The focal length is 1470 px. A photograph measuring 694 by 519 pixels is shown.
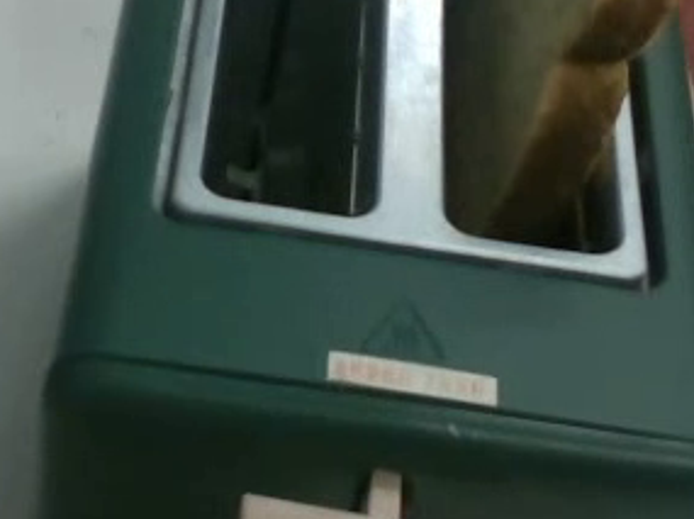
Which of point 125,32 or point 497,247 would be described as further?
point 125,32

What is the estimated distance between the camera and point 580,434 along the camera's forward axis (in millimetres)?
261

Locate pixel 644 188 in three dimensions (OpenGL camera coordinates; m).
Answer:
(0.060, 0.014, -0.307)

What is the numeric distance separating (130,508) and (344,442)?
4.8 centimetres

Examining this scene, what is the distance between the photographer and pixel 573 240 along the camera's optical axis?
0.312 metres

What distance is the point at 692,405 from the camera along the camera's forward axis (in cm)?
26.9

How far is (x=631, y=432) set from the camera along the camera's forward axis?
263mm

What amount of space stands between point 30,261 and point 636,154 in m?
0.229

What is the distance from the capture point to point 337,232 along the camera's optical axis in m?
0.279

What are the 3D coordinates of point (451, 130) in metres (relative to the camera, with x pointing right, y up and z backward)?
(0.024, 0.030, -0.345)

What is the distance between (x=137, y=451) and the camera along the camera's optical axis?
0.854 feet

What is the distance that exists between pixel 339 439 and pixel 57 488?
0.058m

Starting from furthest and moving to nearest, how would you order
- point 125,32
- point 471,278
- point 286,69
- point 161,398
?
point 286,69 → point 125,32 → point 471,278 → point 161,398

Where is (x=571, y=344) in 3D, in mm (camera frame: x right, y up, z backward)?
(40, -16, -272)

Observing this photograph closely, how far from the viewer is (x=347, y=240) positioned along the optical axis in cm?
27.9

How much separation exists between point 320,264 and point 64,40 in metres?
0.299

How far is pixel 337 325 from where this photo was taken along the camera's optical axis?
0.265 m

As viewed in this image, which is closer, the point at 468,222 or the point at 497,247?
the point at 497,247

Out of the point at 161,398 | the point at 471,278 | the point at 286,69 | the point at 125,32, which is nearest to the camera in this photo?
the point at 161,398

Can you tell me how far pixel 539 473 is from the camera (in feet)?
0.855

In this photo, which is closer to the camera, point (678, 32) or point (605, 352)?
point (605, 352)

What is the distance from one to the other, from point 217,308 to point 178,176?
33 mm

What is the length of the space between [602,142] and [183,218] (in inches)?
3.40
